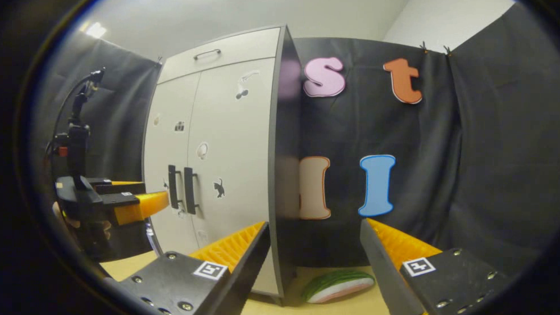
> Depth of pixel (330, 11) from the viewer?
125.6 centimetres
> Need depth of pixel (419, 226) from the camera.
63.5 centimetres
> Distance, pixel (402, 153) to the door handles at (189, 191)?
82.2 centimetres
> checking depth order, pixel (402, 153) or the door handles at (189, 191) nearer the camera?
The door handles at (189, 191)
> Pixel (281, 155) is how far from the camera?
48.2 centimetres
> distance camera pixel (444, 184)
58.5 centimetres
